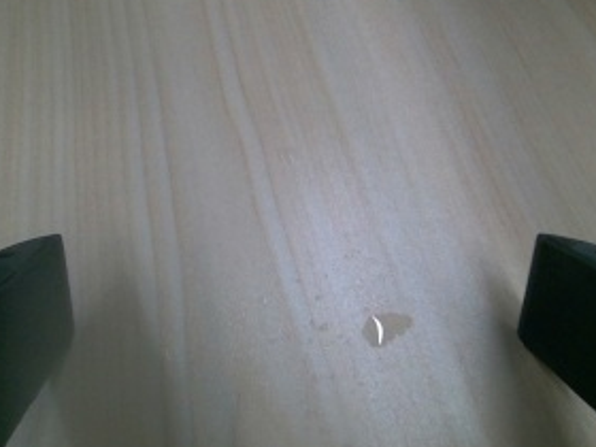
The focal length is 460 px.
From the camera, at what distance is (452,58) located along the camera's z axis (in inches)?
5.39

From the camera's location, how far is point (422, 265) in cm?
10.6

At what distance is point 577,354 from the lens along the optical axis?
73 mm

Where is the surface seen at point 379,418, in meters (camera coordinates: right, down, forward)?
(0.015, 0.037, 0.090)

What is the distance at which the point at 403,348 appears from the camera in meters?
0.097

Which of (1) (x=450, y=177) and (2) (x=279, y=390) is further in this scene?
(1) (x=450, y=177)

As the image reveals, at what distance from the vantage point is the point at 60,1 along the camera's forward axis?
13.6cm

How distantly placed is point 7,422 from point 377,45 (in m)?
0.127

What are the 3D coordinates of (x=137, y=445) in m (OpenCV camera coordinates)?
(-0.030, 0.042, 0.084)

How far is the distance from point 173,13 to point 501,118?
9.8 centimetres

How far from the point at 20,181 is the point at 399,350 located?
96 mm

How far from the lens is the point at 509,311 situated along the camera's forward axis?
0.103 metres

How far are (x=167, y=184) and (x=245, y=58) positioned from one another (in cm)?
4.6

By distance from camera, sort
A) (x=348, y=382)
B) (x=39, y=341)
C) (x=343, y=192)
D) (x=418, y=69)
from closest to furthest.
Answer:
(x=39, y=341)
(x=348, y=382)
(x=343, y=192)
(x=418, y=69)

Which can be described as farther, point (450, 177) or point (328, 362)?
point (450, 177)

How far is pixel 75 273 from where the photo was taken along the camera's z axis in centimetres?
9.7

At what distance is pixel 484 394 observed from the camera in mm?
95
